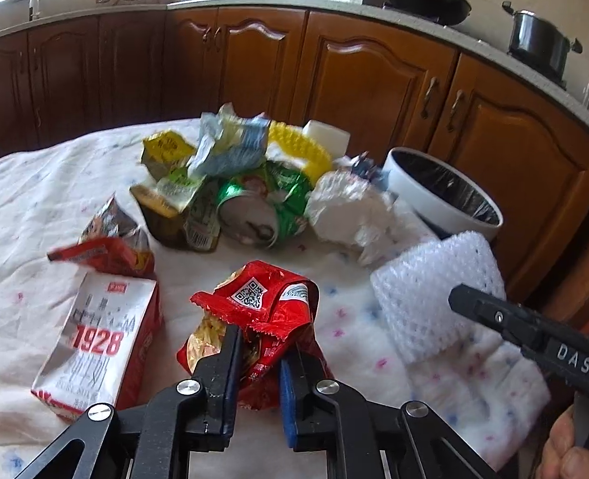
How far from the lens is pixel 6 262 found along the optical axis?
0.148 m

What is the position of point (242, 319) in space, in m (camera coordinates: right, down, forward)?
(-0.018, 0.028, 0.100)

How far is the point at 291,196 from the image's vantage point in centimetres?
24.1

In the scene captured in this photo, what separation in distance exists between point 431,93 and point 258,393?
720 millimetres

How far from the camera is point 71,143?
0.975 ft

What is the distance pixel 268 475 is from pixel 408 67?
0.781m

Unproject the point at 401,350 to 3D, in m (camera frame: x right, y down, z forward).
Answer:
(0.068, 0.067, 0.166)

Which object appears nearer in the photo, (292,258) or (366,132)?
(292,258)

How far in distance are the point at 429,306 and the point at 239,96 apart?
106.2 centimetres

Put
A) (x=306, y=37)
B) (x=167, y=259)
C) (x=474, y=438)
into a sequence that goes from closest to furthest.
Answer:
1. (x=474, y=438)
2. (x=167, y=259)
3. (x=306, y=37)

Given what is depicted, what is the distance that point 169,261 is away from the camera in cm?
19.7

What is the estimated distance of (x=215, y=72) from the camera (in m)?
1.025

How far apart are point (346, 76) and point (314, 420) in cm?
82.9

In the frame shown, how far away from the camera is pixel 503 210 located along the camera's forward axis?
22.85 inches

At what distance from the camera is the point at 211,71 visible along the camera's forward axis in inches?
40.93

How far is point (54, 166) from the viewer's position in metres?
0.254

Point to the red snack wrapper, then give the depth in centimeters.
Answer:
[257, 321], 9.9 centimeters

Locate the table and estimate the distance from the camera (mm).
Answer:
[7,192], 207 mm

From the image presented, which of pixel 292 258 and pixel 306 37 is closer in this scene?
pixel 292 258
